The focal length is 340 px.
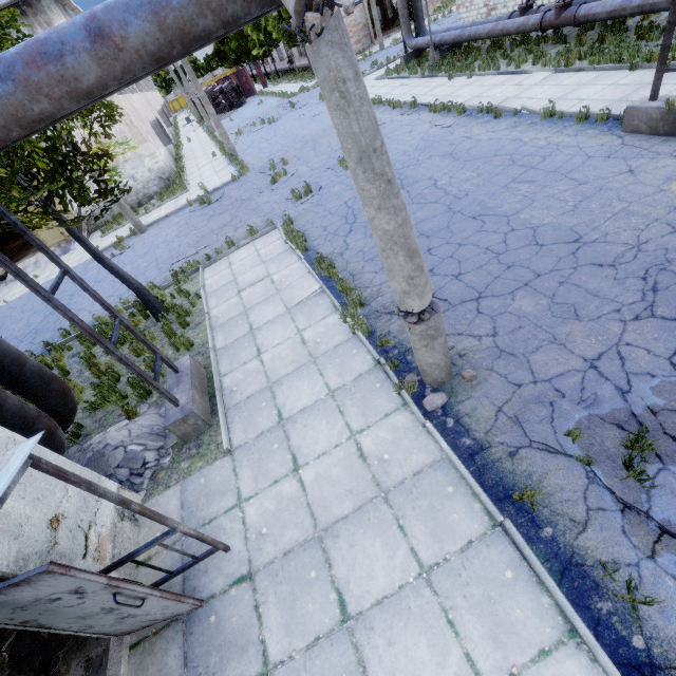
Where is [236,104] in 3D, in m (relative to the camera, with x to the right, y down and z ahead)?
(-12.79, -29.35, 42.41)

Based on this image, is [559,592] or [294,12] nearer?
[294,12]

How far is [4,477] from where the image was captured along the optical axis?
8.38 ft

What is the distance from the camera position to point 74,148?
24.9ft

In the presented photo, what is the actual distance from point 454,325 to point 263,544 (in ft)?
15.1

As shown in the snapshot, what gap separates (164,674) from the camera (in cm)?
401

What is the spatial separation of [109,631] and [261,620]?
74.4 inches

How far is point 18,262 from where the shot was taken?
22484 mm

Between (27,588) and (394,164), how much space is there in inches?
528

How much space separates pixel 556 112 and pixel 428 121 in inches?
205

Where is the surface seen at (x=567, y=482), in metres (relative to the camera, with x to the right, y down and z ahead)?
(2.65, 1.66, 3.90)

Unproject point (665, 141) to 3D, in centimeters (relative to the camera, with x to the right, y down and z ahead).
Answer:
(733, -440, 755)

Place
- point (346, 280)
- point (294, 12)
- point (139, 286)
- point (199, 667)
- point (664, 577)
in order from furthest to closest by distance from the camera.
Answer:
point (139, 286) > point (346, 280) > point (199, 667) > point (664, 577) > point (294, 12)

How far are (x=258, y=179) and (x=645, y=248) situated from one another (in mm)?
16167

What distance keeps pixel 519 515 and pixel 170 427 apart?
558 cm

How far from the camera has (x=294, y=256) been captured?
10.1 metres

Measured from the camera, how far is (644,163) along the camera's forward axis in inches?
287

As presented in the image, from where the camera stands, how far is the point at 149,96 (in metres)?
41.8

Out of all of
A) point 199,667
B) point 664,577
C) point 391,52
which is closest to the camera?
point 664,577

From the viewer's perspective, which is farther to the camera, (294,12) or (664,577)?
(664,577)

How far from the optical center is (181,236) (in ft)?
50.2

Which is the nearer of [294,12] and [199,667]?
[294,12]

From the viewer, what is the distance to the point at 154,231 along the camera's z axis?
17.3m
